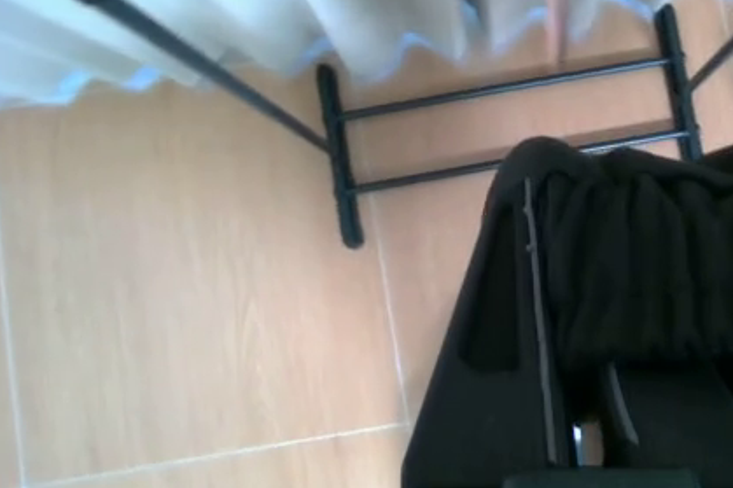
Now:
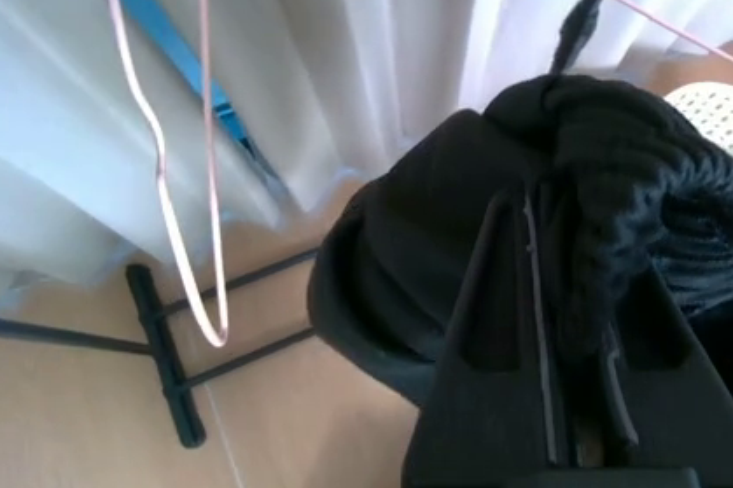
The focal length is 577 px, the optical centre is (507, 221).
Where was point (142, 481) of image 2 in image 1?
[306, 266]
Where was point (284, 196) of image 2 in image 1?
[477, 26]
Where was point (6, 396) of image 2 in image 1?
[208, 161]
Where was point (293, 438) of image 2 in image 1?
[440, 264]
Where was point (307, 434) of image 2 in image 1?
[454, 264]
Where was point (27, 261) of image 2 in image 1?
[240, 37]
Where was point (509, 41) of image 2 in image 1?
out of view
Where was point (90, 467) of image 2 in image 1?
[266, 242]
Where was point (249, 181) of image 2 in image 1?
out of view
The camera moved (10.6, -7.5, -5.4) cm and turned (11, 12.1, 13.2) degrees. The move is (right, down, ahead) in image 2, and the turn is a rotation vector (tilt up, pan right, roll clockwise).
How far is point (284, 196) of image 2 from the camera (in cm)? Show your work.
Match in image 1: (477, 26)
Lens distortion: small
With the camera's turn undone = (477, 26) rotated by (-11, -12.1, -13.2) degrees = (325, 163)
Shift in x = 325 − 284 = 41 px
Pixels from centre = 325 − 507 = -182 px
Depth = (focal length × move right − pixels from centre × move ahead) ÷ shift = (577 × 10.6 − (-182) × (-5.4)) ÷ 41 = (6116.2 − 982.8) ÷ 41 = 5133.4 ÷ 41 = 125.2 cm
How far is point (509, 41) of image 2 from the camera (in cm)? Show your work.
Match in image 1: out of view, so can't triangulate
Estimated depth ≈ 113.8 cm
